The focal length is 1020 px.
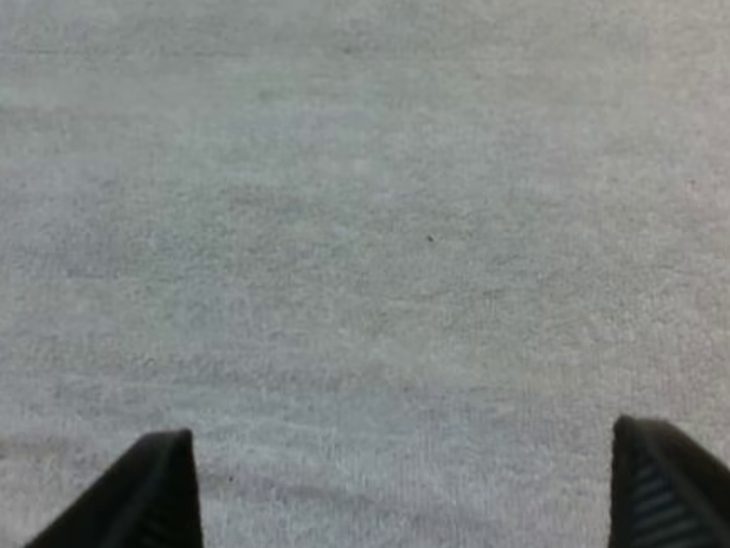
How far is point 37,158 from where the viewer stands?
1.674ft

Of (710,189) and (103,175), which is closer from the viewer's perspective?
(710,189)

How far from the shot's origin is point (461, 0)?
0.56 m

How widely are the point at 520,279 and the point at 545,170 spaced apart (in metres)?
0.07

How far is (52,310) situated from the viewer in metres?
0.44

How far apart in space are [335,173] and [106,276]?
0.11 metres

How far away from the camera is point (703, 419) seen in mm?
372

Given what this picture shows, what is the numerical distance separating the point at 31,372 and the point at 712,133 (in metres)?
0.31

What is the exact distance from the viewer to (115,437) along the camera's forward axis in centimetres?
39.4

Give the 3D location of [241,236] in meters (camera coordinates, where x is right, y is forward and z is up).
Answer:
(-0.055, 0.458, 0.017)

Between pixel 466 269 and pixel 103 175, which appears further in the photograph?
pixel 103 175

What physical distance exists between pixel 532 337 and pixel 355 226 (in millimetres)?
98

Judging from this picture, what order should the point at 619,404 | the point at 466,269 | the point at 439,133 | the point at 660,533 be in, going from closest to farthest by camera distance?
the point at 660,533
the point at 619,404
the point at 466,269
the point at 439,133

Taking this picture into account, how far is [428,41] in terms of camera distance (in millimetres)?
539

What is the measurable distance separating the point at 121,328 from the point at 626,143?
23.9 cm

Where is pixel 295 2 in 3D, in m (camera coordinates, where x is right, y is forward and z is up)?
(-0.039, 0.576, 0.153)

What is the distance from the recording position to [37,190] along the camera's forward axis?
0.49m

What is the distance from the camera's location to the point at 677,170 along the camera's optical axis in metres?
0.45

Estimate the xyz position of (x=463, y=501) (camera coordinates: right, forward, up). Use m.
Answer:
(0.034, 0.361, -0.080)

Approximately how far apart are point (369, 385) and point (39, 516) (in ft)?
0.43

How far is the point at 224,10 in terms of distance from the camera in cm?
57.9

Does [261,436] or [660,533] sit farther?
[261,436]

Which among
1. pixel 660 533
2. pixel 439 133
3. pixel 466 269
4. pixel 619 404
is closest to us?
pixel 660 533
